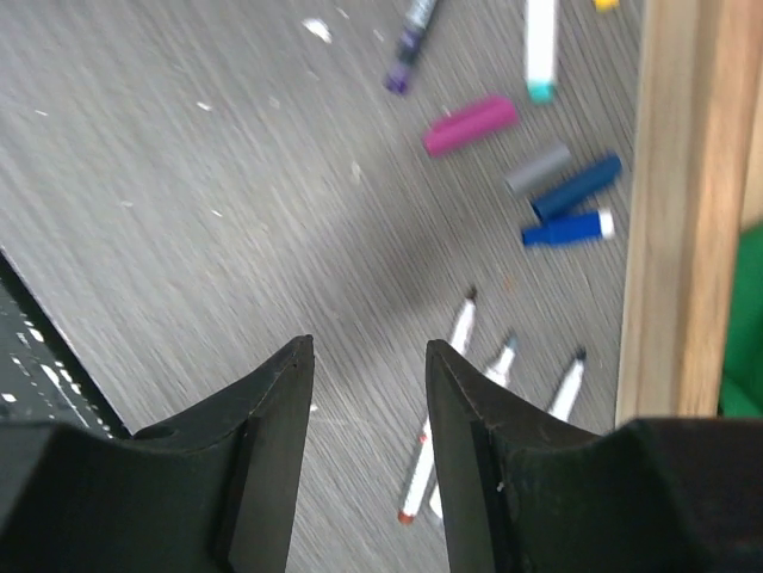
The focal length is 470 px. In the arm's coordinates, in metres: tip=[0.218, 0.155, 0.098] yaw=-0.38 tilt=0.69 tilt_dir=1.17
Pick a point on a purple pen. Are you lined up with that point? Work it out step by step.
Purple pen: pixel (394, 78)
Where the gripper would land if it went straight down: (368, 294)
Error right in the picture ~ 0.012 m
Error up in the picture ~ 0.101 m
Picture right, in the arm's axes = (cos(yaw), sin(yaw)) = (cos(-0.38), sin(-0.38)) = (0.929, -0.371)
Picture up, in the arm's axes = (-sin(yaw), cos(yaw)) = (0.371, 0.929)
Move = error right * picture right + error up * picture up = 0.012 * (0.929, -0.371) + 0.101 * (0.371, 0.929) = (0.049, 0.089) m
Goal = tip + move = (0.218, 0.155) + (0.049, 0.089) = (0.267, 0.244) m
Distance to move = sqrt(0.049**2 + 0.089**2) = 0.102 m
Lined up (within 0.02 m)? 0.102 >= 0.02, so no
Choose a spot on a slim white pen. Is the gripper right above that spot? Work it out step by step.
Slim white pen: pixel (465, 321)
Where the gripper would land if it went straight down: (368, 294)
Error right in the picture ~ 0.048 m
Error up in the picture ~ -0.012 m
Picture right, in the arm's axes = (cos(yaw), sin(yaw)) = (cos(-0.38), sin(-0.38)) = (0.929, -0.371)
Picture up, in the arm's axes = (-sin(yaw), cos(yaw)) = (0.371, 0.929)
Move = error right * picture right + error up * picture up = 0.048 * (0.929, -0.371) + (-0.012) * (0.371, 0.929) = (0.040, -0.029) m
Goal = tip + move = (0.218, 0.155) + (0.040, -0.029) = (0.258, 0.126) m
Distance to move = sqrt(0.040**2 + (-0.029)**2) = 0.049 m
Lined up (within 0.02 m)? 0.049 >= 0.02, so no
